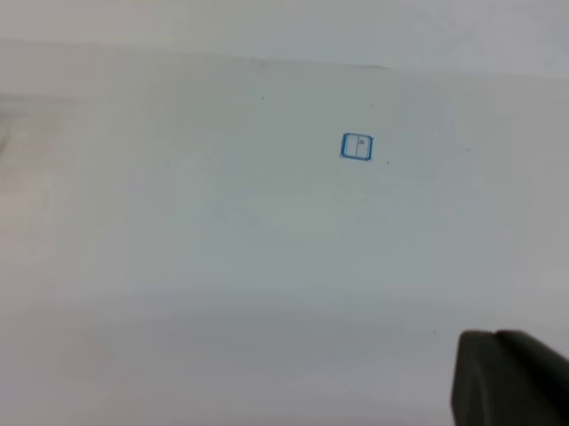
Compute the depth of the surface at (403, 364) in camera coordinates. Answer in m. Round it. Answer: 0.29 meters
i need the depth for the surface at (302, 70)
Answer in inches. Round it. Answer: 21 inches
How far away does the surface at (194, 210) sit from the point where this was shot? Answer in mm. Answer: 364 millimeters
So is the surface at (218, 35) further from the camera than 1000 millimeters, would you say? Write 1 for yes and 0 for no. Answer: 0
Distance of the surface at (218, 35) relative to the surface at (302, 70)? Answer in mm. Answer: 90 millimeters
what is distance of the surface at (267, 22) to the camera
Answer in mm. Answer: 531 millimeters
